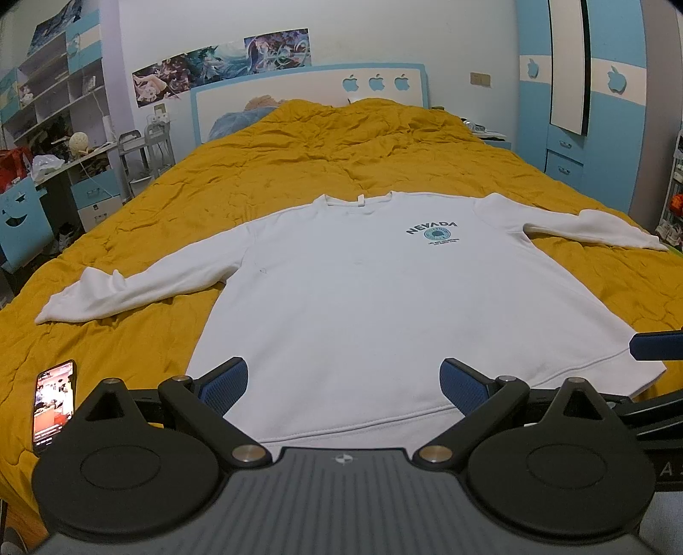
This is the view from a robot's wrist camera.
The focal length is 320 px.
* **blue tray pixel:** No blue tray visible
* **the flat sweatshirt at (384, 299) to the surface at (573, 239) straight line:** 40.7 cm
* **closer to camera (the surface at (554, 63) vs the surface at (115, 305)):** The surface at (115, 305)
